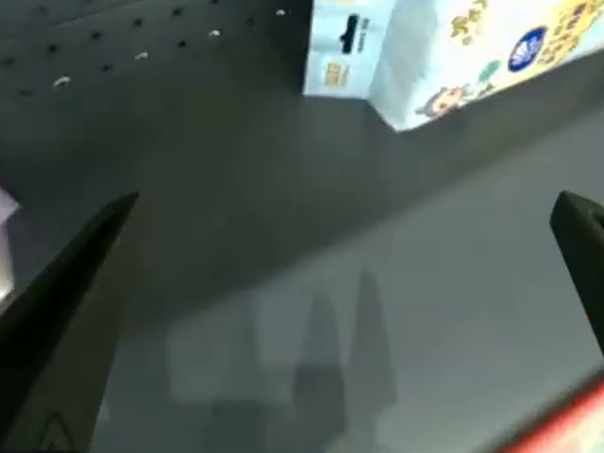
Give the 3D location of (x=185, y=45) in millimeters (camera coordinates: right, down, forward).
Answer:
(-77, -119, 347)

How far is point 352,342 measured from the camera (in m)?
0.265

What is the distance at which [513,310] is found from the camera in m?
0.276

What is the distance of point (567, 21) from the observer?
1.020 ft

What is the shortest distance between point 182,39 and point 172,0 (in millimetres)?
29

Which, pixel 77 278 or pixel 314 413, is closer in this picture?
pixel 77 278

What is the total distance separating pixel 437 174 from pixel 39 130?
0.818 feet

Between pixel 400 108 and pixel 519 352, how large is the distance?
15.7 cm

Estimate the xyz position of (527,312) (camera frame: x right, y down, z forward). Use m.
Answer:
(0.120, 0.046, 0.276)

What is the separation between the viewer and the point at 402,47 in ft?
0.969

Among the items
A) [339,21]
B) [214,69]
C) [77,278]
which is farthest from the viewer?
[214,69]

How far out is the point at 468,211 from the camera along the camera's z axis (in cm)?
31.1

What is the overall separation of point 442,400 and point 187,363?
0.410 feet

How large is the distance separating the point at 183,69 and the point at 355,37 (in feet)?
0.410

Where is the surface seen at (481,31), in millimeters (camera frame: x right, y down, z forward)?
(95, -103, 276)

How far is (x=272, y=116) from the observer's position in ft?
1.130

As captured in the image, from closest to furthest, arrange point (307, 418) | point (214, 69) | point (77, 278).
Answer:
1. point (77, 278)
2. point (307, 418)
3. point (214, 69)

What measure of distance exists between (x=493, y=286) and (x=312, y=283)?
9.9cm

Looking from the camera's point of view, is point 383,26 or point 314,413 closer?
point 314,413

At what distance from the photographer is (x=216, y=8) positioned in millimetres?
336

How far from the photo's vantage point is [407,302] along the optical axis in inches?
10.94

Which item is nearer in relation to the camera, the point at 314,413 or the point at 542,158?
the point at 314,413

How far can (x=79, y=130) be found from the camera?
13.04 inches
